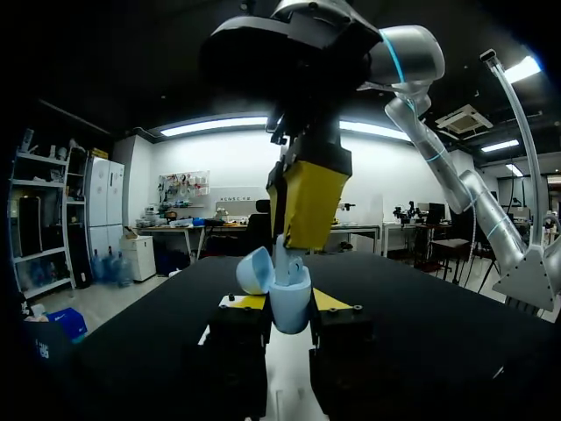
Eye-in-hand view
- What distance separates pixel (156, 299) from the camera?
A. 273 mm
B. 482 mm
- A
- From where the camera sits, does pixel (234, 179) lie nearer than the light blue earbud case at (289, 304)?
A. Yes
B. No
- B
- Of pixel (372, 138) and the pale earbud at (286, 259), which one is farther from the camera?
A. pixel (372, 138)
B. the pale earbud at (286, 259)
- A
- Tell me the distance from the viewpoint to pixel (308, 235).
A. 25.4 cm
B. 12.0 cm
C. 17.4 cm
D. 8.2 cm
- D
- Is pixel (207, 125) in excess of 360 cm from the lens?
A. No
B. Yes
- A
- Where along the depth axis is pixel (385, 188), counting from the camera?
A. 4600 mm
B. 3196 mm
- B
